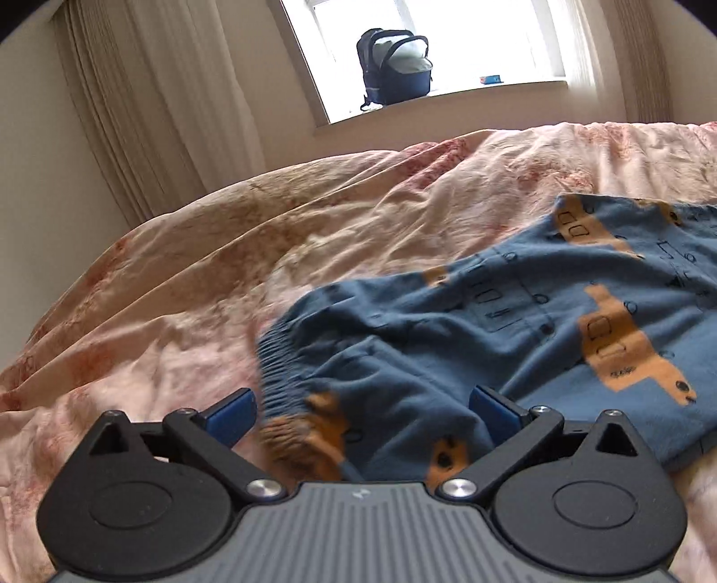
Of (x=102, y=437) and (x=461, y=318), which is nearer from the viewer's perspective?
(x=102, y=437)

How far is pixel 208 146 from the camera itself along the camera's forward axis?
4.877ft

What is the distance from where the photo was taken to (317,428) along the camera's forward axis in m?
0.143

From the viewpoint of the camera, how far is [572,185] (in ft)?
0.829

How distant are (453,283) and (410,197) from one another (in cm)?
14.8

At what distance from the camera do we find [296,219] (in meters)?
0.348

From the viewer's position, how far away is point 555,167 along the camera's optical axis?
28.3cm

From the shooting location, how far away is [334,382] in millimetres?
156

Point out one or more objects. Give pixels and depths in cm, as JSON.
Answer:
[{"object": "windowsill", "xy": [516, 88], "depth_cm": 121.8}, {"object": "quilt", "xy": [215, 287], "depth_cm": 31.9}, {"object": "backpack", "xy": [397, 67], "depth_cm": 128.3}]

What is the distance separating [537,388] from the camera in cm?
14.2

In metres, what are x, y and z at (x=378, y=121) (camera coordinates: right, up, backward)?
(0.058, 0.952, -1.435)

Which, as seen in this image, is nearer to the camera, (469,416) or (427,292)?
(469,416)

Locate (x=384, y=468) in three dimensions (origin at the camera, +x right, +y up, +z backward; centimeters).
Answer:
(0.7, -6.4, -13.0)

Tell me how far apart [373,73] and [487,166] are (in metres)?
1.544

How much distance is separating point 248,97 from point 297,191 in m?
1.452

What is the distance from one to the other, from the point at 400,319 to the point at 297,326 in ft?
0.197

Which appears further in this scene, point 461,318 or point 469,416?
point 461,318

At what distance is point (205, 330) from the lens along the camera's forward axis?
0.261 meters
